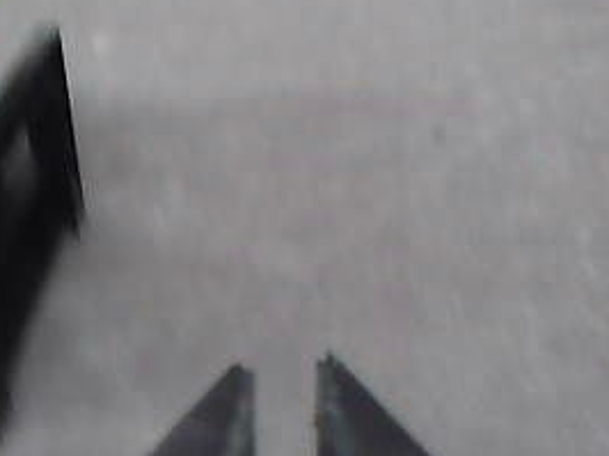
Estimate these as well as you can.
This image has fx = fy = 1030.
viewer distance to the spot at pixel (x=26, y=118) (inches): 13.1
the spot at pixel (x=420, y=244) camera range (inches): 15.4
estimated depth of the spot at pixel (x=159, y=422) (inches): 12.3
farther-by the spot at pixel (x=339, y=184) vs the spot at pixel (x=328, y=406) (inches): 12.2
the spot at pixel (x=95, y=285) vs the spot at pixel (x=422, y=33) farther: spot at pixel (x=422, y=33)
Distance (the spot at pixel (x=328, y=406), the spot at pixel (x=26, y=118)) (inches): 9.5
